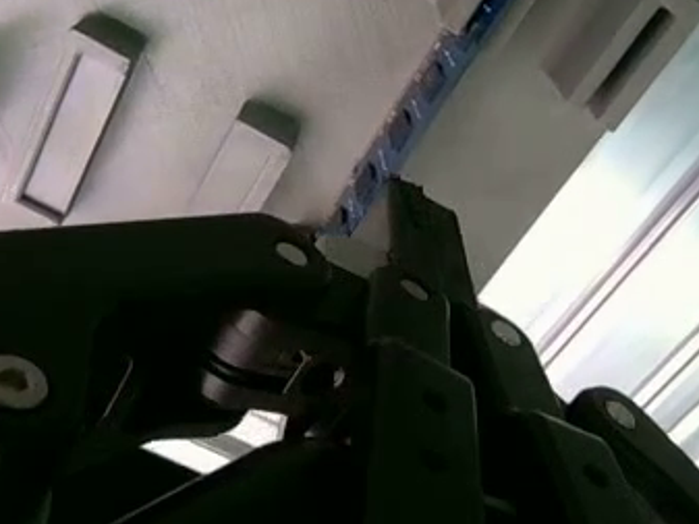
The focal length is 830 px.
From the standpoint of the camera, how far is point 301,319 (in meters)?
0.11

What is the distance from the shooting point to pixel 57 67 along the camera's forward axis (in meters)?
0.21

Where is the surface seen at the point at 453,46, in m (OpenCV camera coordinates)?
(0.025, -0.053, 0.204)

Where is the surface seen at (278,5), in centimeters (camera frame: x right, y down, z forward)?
(-1.8, -6.6, 21.5)

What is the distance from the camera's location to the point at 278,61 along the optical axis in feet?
0.73

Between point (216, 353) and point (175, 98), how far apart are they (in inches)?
5.22

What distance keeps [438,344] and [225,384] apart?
30 millimetres

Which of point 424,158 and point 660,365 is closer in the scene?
point 424,158

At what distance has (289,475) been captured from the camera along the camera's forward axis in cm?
8.5

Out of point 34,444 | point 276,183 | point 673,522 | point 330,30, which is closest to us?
point 34,444

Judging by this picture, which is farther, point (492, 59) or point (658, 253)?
point (658, 253)

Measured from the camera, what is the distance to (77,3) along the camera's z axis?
0.707 feet

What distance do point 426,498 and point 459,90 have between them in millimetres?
162

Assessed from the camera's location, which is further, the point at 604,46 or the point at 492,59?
the point at 492,59

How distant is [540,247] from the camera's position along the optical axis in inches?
9.95

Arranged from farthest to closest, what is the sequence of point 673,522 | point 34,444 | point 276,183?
point 276,183 → point 673,522 → point 34,444

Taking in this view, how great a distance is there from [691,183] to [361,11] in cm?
10.9

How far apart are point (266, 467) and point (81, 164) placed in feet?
0.54

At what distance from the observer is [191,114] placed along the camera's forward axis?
22.9 centimetres

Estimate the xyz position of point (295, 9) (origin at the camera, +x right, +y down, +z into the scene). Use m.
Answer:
(-0.014, -0.065, 0.215)

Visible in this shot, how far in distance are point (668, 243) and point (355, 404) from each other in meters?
0.18

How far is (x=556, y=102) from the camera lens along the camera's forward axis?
0.23 meters

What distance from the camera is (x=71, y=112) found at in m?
0.22
